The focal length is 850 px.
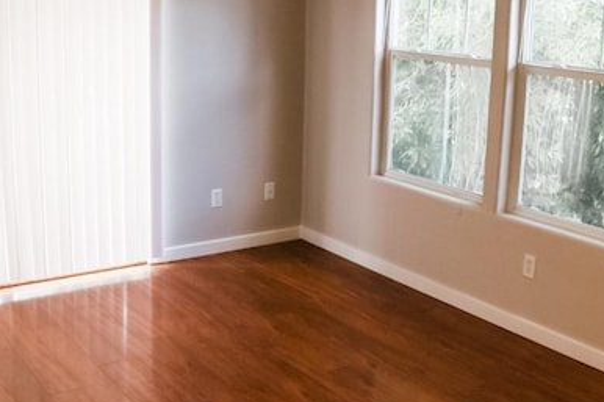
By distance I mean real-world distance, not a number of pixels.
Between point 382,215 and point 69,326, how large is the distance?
76.1 inches

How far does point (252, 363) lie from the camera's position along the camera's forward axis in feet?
13.0

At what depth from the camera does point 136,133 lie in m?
4.92

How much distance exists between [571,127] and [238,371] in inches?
75.0

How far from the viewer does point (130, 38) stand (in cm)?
478

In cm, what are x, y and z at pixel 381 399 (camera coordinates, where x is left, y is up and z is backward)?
(-33, -83, -366)

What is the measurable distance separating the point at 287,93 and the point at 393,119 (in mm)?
807

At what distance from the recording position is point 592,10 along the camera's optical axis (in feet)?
12.8

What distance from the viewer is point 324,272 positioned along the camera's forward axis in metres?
5.15

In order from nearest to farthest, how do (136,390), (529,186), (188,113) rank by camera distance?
1. (136,390)
2. (529,186)
3. (188,113)

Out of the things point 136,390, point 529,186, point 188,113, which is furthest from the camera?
point 188,113

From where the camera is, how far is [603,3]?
151 inches

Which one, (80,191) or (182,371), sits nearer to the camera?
(182,371)

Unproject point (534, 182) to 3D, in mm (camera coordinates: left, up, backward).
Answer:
(-1139, 95, -4282)

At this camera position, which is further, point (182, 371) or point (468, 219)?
point (468, 219)

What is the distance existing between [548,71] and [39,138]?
2669 millimetres

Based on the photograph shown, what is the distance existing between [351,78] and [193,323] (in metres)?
1.80

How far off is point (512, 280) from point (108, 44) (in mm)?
2506

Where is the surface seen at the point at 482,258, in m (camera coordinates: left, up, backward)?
(-0.93, -0.30, -4.51)

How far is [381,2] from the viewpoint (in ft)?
16.1

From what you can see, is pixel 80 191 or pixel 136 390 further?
pixel 80 191

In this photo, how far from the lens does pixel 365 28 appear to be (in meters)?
5.01

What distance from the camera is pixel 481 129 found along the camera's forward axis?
177 inches
